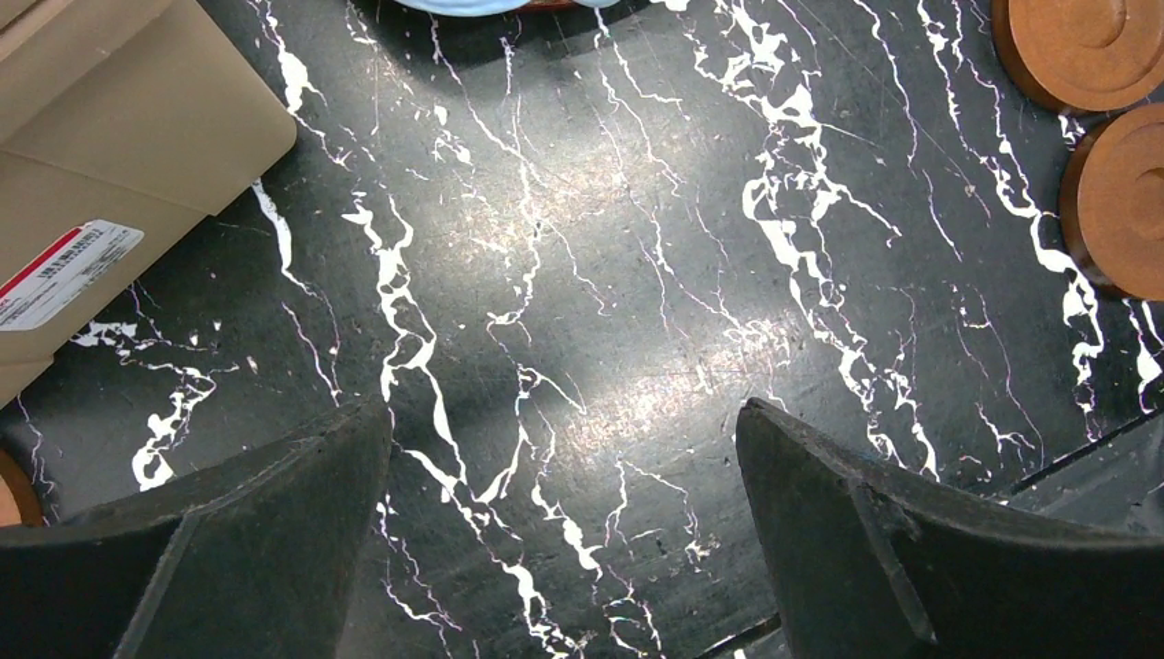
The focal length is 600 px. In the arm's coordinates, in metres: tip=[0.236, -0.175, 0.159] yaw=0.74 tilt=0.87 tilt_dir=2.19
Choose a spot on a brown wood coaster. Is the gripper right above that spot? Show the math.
Brown wood coaster: at (1113, 179)
Spot straight below the gripper: (522, 367)
Gap right in the image ~ 0.324 m
Gap up in the image ~ 0.102 m
Image right, in the arm's axes = (cos(yaw), sin(yaw)) = (cos(0.74), sin(0.74)) = (0.738, 0.674)
Image up, in the arm's axes = (-sin(yaw), cos(yaw)) = (-0.674, 0.738)
Move = gap right * image right + gap up * image up = 0.324 * (0.738, 0.674) + 0.102 * (-0.674, 0.738) = (0.170, 0.294) m
New position = tip + move = (0.236, -0.175) + (0.170, 0.294) = (0.406, 0.119) m
Distance to move = sqrt(0.170**2 + 0.294**2) = 0.340 m
Lined up (within 0.02 m)? 0.340 >= 0.02, so no
